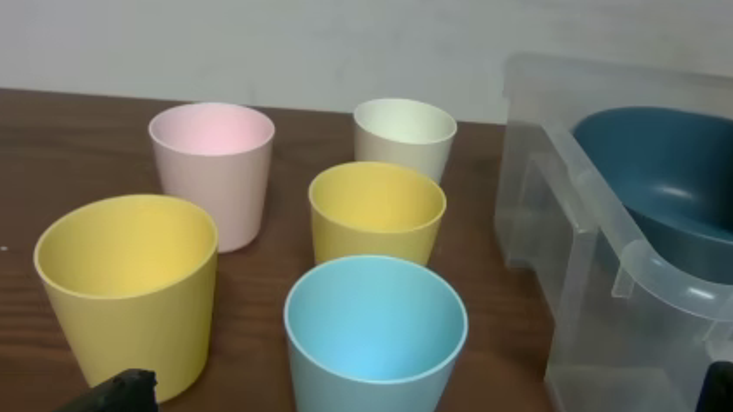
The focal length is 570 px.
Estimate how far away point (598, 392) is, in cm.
24.9
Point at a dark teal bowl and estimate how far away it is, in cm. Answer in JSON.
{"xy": [716, 183], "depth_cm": 40.2}
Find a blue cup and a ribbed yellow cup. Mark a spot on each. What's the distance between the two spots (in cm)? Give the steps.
Blue cup: at (376, 315), depth: about 27.6 cm
Ribbed yellow cup: at (125, 254), depth: about 29.0 cm
Offset in the image plane: about 13.4 cm
Depth offset = 29.0 - 27.6 = 1.4 cm
Straight-line distance = sqrt(offset in the image plane^2 + depth offset^2) = sqrt(13.4^2 + 1.4^2) = 13.5 cm
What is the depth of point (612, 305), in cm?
22.0
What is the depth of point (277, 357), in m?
0.313
